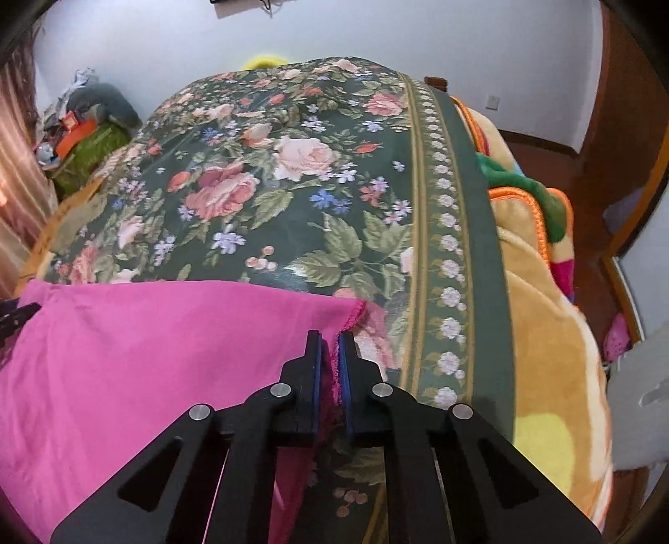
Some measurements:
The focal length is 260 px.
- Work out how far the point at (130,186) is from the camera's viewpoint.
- ~22.8 centimetres.
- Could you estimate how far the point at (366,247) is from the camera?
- ~15.3 centimetres.
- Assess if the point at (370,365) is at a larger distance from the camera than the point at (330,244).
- No.
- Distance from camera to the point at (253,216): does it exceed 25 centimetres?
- No.
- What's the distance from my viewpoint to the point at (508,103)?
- ~100.0 centimetres.
